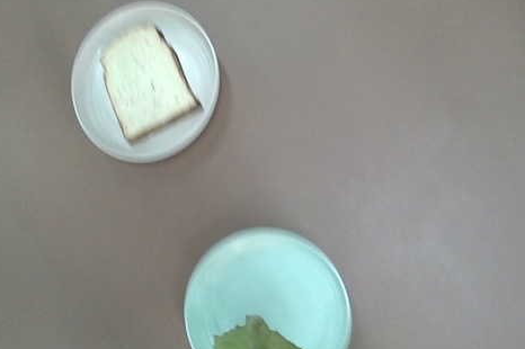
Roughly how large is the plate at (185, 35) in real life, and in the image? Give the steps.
Physical size ≈ 20.4 cm
Opposite edges: (126, 6), (164, 158)
Apparent size = √((164 − 126)² + (158 − 6)²) = 157 px
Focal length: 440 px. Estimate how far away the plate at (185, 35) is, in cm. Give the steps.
Distance = focal length × physical size / apparent size = 440 × 20.4 / 157 = 57.2 cm
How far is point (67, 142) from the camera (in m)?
0.588
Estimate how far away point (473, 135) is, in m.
0.504
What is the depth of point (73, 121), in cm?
58.7
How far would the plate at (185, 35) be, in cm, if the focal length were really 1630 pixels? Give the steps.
Distance = focal length × physical size / apparent size = 1630 × 20.4 / 157 = 211.8 cm
